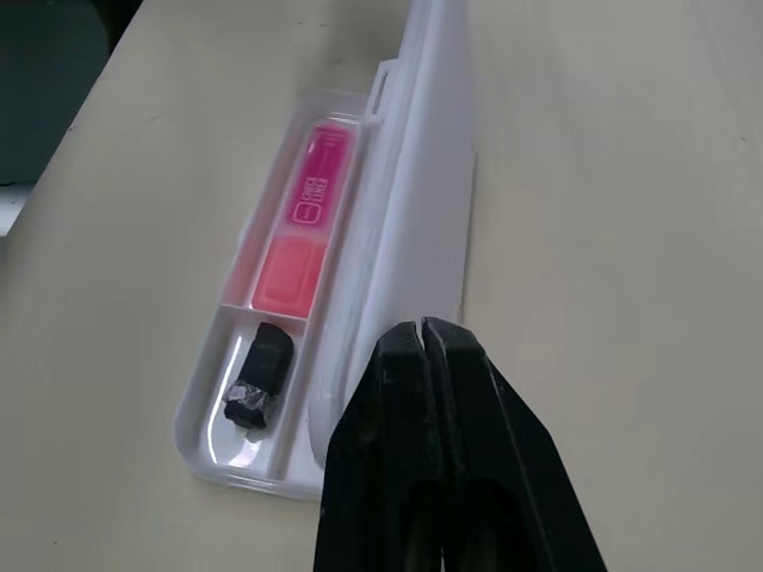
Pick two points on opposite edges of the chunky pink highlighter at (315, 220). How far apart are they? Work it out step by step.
Physical size: about 2.6 cm
Opposite edges: (281, 211), (334, 226)
Size in the image = sqrt((334 - 281)^2 + (226 - 211)^2) = 55 px
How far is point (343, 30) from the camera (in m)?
0.292
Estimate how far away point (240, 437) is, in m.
0.177
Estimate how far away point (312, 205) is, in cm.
21.7
